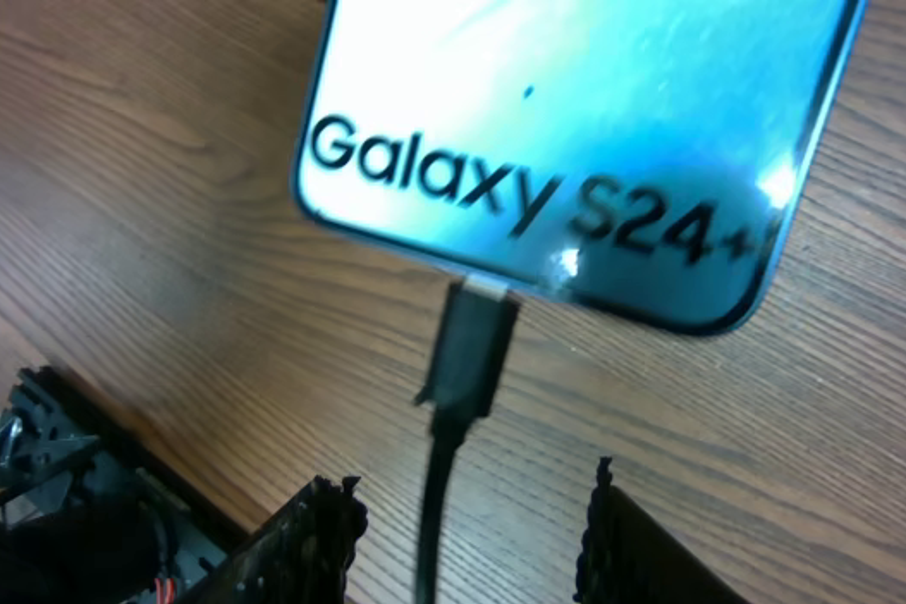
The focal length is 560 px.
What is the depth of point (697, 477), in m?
0.27
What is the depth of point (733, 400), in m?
0.26
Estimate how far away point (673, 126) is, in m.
0.07
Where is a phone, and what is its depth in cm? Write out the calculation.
Position in the image: (554, 143)
Edges: (318, 58), (805, 174)
Apparent span = √((805 - 318)² + (174 - 58)²) = 501 px
Real span ≈ 7.2 cm
Distance = focal length × real span / apparent span = 560 × 7.2 / 501 = 8.0 cm
